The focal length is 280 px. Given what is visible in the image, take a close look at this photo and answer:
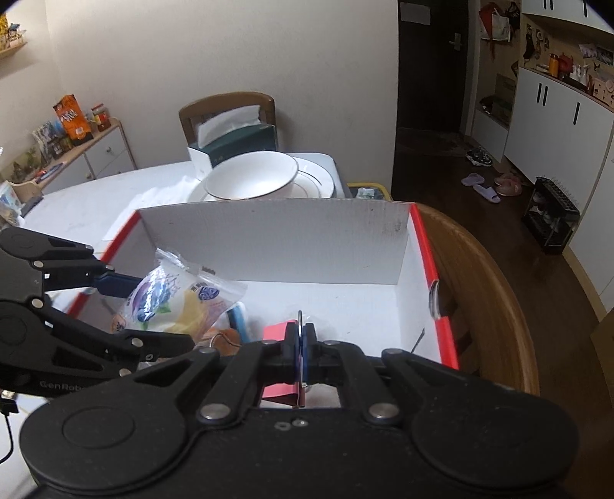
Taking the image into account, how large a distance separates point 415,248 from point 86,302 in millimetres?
279

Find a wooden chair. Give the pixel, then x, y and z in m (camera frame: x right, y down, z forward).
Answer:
(495, 292), at (0.205, 0.032, 0.249)

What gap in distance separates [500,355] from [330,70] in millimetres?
1140

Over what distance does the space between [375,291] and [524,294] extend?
135.4 centimetres

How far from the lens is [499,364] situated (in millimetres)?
219

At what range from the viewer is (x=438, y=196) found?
1.727 m

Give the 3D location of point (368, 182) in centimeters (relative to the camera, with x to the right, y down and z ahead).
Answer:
(33.5, -39.2, 133.5)

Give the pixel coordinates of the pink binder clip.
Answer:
(274, 330)

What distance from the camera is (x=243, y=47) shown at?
35.20 inches

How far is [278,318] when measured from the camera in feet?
0.949

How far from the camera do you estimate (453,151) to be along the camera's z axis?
217.3cm

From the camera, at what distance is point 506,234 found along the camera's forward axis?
4.695 ft

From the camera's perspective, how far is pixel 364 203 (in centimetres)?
23.8

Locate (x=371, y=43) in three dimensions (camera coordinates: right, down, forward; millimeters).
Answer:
(278, -861, 856)

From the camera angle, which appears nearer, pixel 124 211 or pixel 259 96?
pixel 124 211

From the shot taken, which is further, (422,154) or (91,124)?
(422,154)

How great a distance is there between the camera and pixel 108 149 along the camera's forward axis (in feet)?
3.427

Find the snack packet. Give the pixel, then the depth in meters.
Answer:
[173,303], 0.186 meters

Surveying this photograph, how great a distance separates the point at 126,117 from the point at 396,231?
143.4 cm
